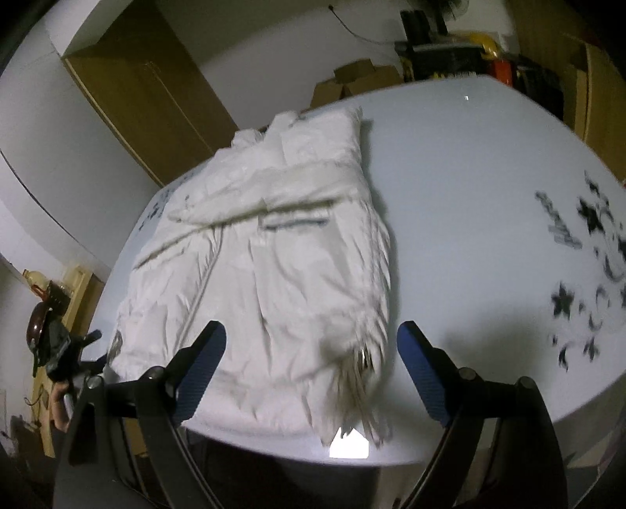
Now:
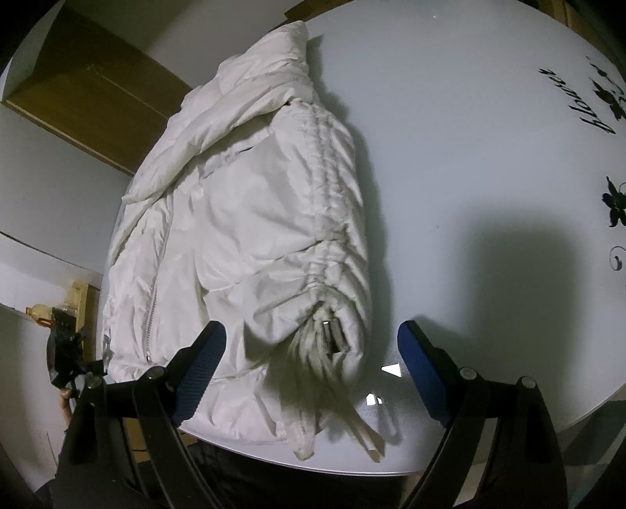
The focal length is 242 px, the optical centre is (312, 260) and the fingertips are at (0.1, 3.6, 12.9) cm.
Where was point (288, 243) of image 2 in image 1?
[345, 303]
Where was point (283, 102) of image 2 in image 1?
[346, 196]
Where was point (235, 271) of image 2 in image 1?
[300, 313]
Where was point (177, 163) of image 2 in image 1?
[243, 210]
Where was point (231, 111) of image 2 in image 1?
[305, 188]
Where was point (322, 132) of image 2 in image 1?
[373, 233]
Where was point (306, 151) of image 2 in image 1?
[361, 245]
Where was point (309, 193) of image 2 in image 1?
[361, 275]
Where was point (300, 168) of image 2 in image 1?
[356, 256]
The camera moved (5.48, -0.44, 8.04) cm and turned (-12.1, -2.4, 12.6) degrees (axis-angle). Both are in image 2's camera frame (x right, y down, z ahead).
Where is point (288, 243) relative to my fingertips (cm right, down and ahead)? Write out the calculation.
In image 1: (345, 303)
Lens distortion: small
With the camera's turn undone = (345, 303) rotated by (12.1, 2.4, -12.6) degrees = (358, 243)
Parallax in x = 358 - 288 = 70 px
Pixels from centre = 358 - 312 = 46 px
Depth = (focal length * move right - pixels from centre * move ahead) / parallax = (242 * 5.48 - 46 * 8.04) / 70 = (1326.16 - 369.84) / 70 = 956.32 / 70 = 13.7 cm
Right of the camera = (x - centre x) * depth / focal length = (288 - 312) * 13.7 / 242 = -1.4 cm
Down from the camera = (y - centre y) * depth / focal length = (243 - 260) * 13.7 / 242 = -1.0 cm
Offset = (right, down, depth) - fingertips = (-1.4, -1.0, 13.7) - (0.1, 3.6, 12.9) = (-1.5, -4.6, 0.8) cm
Between the fingers? no
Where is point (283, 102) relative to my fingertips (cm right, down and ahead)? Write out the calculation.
In image 1: (346, 196)
Lens distortion: too large to triangulate
Estimated depth ≈ 17.9 cm
Right of the camera ≈ -2.6 cm
Down from the camera ≈ -14.0 cm
Offset = (right, down, depth) - fingertips = (-2.6, -14.0, 17.9) - (0.1, 3.6, 12.9) = (-2.7, -17.6, 5.0) cm
Between the fingers? no
